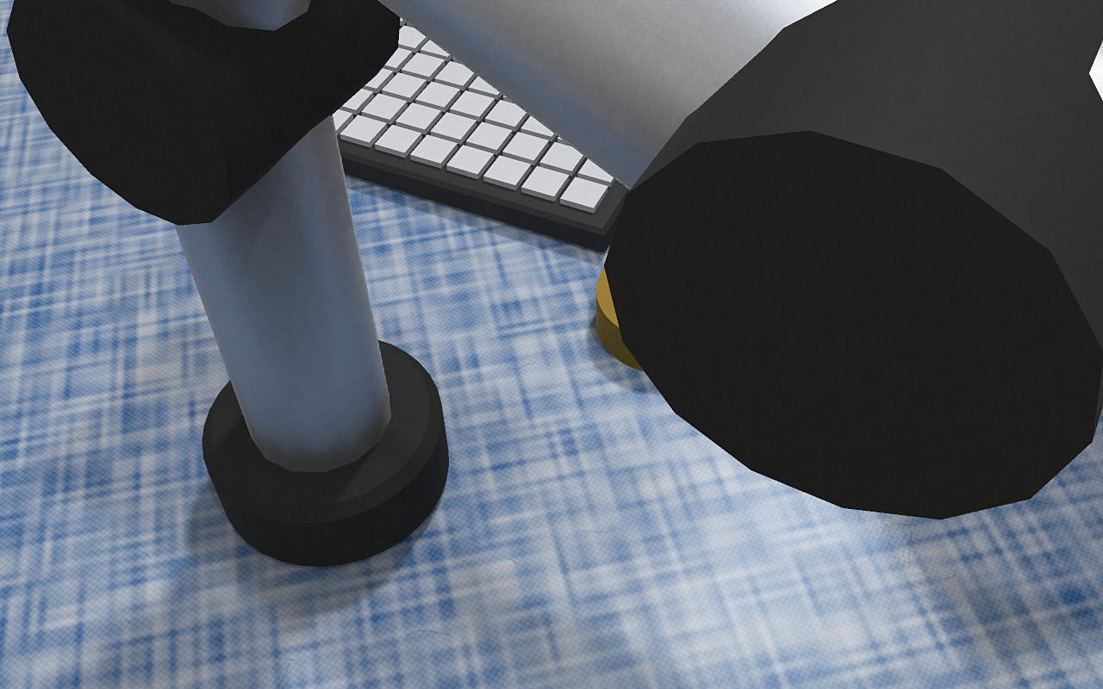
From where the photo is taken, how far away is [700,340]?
0.15 m

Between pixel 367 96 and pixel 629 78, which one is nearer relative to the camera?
pixel 629 78

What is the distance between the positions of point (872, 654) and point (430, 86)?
336 mm

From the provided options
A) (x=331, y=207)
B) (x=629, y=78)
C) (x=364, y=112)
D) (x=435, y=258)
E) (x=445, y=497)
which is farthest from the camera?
(x=364, y=112)

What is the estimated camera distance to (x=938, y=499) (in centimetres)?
15.1

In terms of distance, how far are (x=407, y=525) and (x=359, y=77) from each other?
16.6 cm

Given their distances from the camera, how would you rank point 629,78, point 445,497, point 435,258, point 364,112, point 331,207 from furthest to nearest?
point 364,112 → point 435,258 → point 445,497 → point 331,207 → point 629,78

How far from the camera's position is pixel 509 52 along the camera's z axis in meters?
0.17

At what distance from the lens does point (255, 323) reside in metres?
0.32

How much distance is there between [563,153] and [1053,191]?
0.40 m

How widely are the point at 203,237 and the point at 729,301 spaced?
193 millimetres

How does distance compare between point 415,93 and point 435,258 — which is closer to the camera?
point 435,258

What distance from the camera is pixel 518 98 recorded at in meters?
0.17

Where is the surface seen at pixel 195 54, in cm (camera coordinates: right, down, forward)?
(-7.6, -6.2, 23.9)

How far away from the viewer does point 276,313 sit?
0.32m

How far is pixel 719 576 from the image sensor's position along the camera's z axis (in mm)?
384

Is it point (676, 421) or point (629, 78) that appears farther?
point (676, 421)

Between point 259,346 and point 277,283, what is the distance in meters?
0.03

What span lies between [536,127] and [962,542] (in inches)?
10.41

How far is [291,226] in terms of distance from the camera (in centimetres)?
29.7

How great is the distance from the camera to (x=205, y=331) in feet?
1.53

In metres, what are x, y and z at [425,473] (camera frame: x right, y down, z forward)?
(-0.043, 0.044, 0.382)

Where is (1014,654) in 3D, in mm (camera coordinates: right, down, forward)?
(150, 100, 363)
